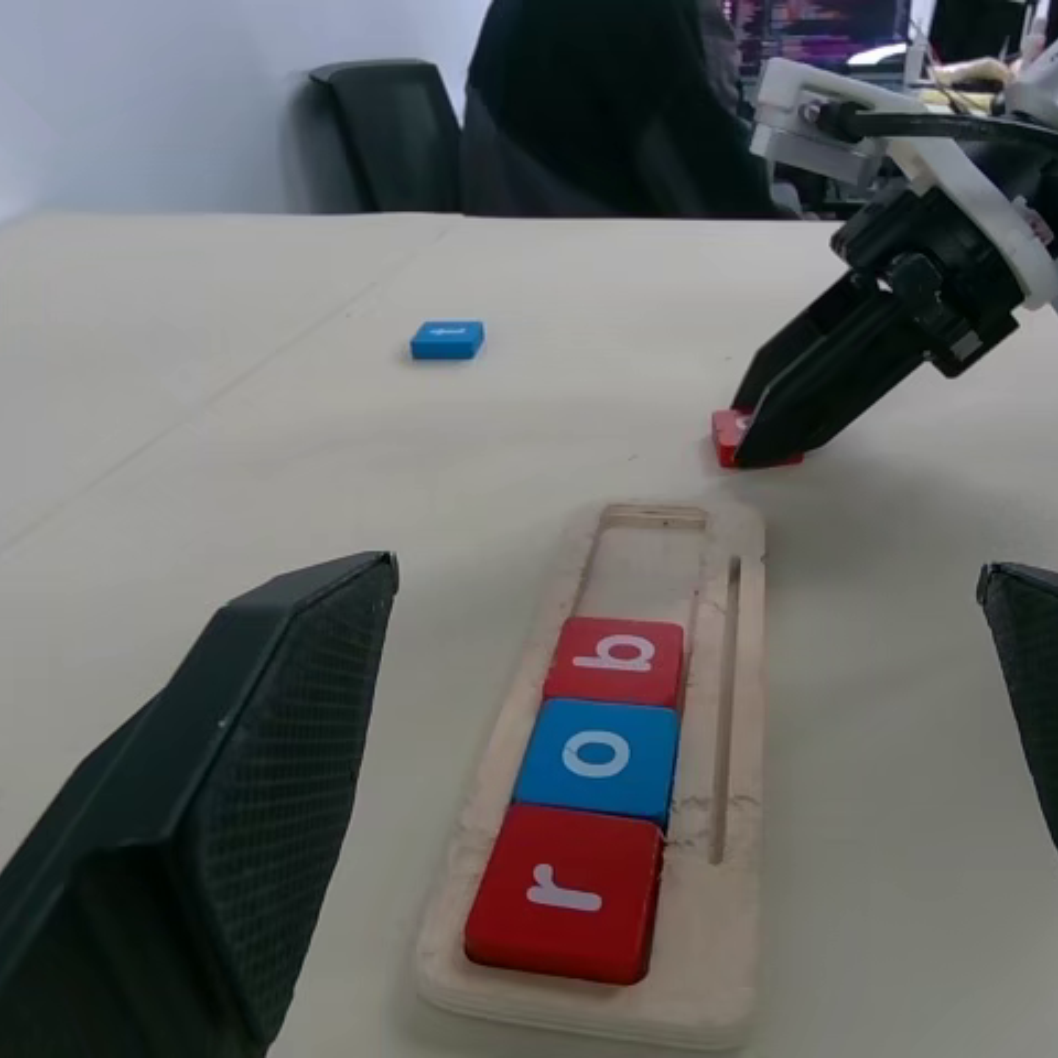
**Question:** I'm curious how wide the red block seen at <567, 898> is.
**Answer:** Somewhere near 0.030 metres.

